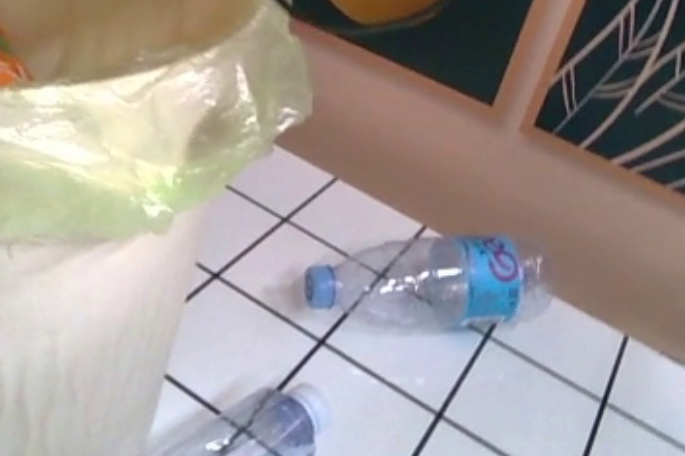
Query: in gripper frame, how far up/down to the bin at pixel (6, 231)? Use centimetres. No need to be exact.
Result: down 7 cm
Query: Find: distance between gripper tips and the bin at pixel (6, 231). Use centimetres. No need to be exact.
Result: 19 cm
